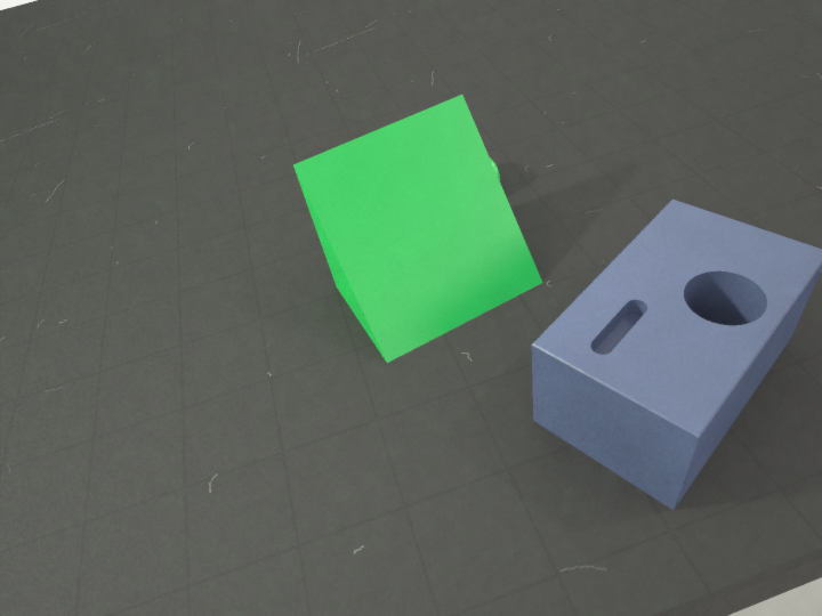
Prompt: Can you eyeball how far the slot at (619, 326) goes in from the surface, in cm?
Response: 0.7

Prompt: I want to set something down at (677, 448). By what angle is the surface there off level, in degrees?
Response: 90

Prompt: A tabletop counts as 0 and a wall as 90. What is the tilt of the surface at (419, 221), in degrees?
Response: 51

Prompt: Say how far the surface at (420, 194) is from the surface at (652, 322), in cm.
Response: 11.0

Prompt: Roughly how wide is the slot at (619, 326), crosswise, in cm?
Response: 0.7

